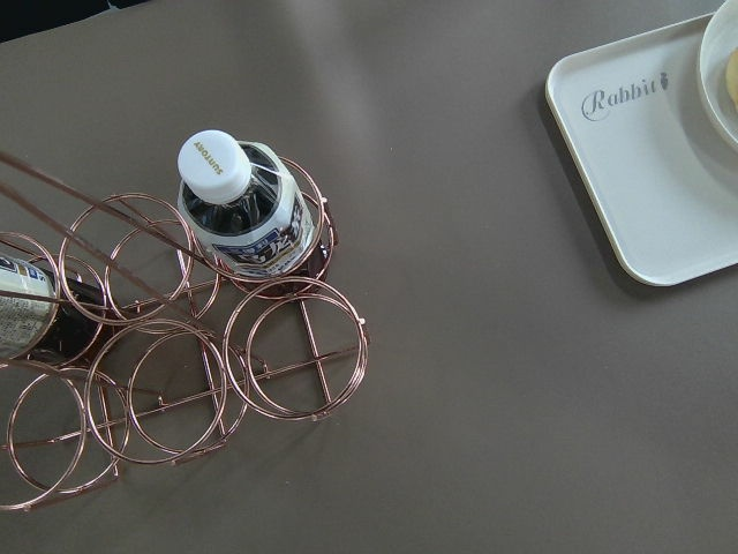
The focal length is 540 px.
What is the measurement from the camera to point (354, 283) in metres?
0.451

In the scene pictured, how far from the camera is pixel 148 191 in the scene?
1.562ft

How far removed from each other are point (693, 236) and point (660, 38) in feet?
0.621

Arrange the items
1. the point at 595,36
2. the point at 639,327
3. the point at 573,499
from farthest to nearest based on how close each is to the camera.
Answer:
the point at 595,36 → the point at 639,327 → the point at 573,499

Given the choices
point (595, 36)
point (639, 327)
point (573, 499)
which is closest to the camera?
point (573, 499)

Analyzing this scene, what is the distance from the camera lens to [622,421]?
420 mm

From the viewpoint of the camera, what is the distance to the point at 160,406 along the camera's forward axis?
432 millimetres

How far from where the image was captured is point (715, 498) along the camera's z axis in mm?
405

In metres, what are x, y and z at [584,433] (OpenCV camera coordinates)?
(0.167, 0.120, 0.419)

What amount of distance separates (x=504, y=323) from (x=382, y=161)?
0.176 m

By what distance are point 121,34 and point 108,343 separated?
0.988 ft

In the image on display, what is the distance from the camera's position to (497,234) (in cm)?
45.7

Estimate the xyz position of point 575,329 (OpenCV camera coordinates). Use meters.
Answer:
(0.168, 0.040, 0.437)

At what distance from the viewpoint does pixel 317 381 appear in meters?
0.434

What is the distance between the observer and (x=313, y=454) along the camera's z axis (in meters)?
0.421

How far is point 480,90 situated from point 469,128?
4.0 centimetres

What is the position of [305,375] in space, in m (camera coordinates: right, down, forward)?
(-0.052, 0.077, 0.435)

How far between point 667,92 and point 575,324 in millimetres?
231

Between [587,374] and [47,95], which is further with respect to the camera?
[47,95]

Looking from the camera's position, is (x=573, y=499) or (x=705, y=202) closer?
(x=573, y=499)

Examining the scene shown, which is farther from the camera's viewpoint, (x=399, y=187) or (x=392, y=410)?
(x=399, y=187)

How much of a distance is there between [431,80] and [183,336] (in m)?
0.316

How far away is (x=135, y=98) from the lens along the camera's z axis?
49.7cm
